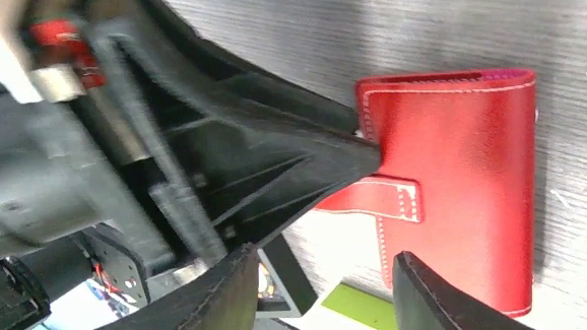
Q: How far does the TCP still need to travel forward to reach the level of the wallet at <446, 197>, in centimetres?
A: About 3.6 cm.
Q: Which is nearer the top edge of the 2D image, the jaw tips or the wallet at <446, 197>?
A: The wallet at <446, 197>.
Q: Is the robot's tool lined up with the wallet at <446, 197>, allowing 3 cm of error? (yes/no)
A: No.
